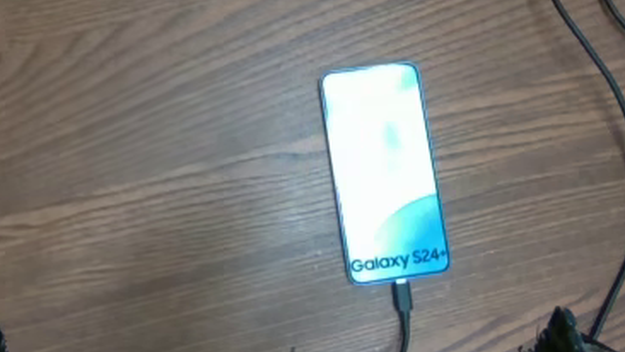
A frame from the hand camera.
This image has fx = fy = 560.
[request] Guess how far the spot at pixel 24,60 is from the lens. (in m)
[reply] 0.397 meters
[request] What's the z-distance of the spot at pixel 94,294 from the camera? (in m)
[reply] 0.388 meters
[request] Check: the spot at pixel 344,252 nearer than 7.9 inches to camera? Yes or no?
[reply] no
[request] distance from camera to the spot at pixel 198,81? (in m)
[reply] 0.410 meters
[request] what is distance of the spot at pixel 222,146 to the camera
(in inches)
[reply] 16.1 inches
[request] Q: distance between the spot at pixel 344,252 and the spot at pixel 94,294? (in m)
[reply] 0.180 meters
